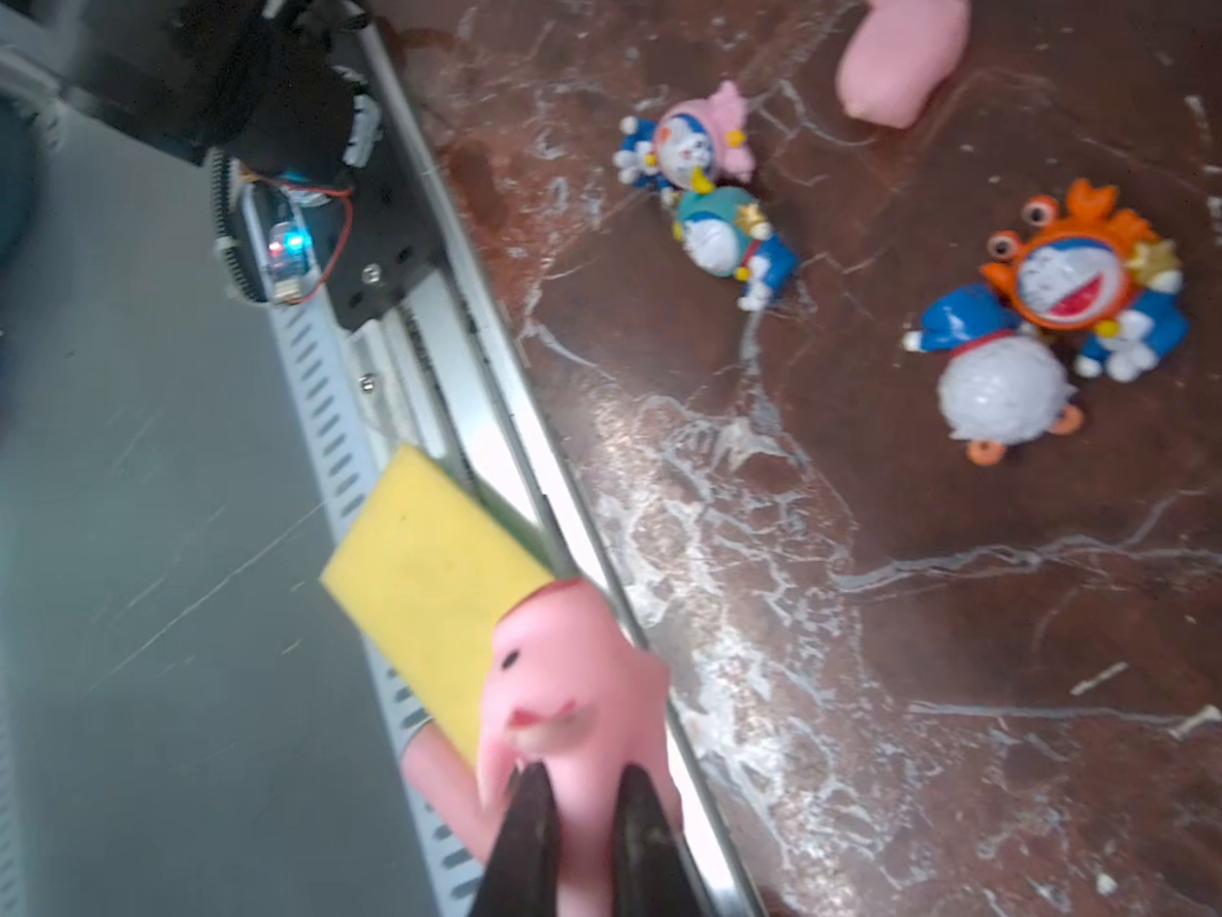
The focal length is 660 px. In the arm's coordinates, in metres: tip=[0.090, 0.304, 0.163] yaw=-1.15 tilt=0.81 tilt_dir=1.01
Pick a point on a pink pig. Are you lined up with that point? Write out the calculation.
Pink pig: at (901, 55)
Where the gripper would land, going straight down: (793, 650)
Gap right in the picture ≈ 0.049 m
Gap up in the picture ≈ 0.175 m
Picture right, in the arm's axes = (cos(yaw), sin(yaw)) = (cos(-1.15), sin(-1.15)) = (0.408, -0.913)
Picture up, in the arm's axes = (-sin(yaw), cos(yaw)) = (0.913, 0.408)
Move = gap right · picture right + gap up · picture up = 0.049 · (0.408, -0.913) + 0.175 · (0.913, 0.408) = (0.180, 0.027) m
New position = tip + move = (0.090, 0.304) + (0.180, 0.027) = (0.270, 0.331) m
Length of the move = √(0.180² + 0.027²) = 0.182 m
Lined up (within 0.02 m)? 0.182 ≥ 0.02, so no
